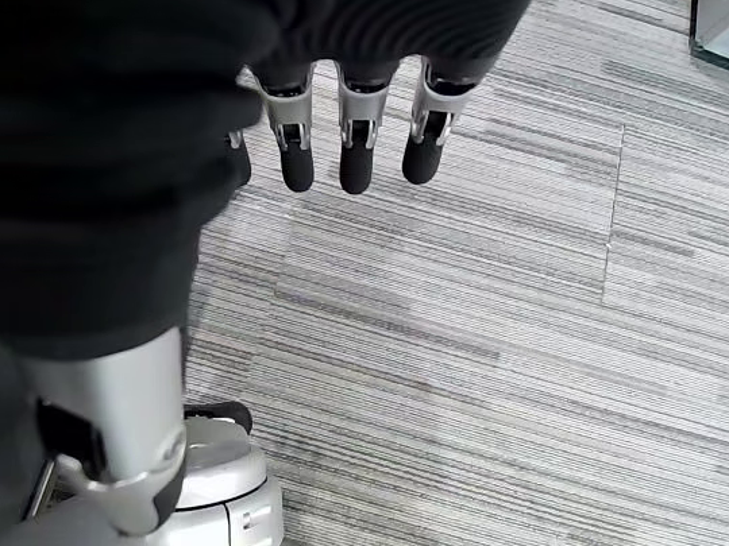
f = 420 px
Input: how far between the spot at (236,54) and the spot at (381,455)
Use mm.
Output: around 554 millimetres
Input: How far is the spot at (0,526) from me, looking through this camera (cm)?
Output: around 24.2 centimetres
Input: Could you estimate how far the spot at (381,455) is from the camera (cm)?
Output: around 56.2 centimetres
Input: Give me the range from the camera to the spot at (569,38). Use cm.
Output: around 75.2 centimetres
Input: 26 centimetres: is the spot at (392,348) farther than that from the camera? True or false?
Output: true
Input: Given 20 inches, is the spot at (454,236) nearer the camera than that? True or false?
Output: false
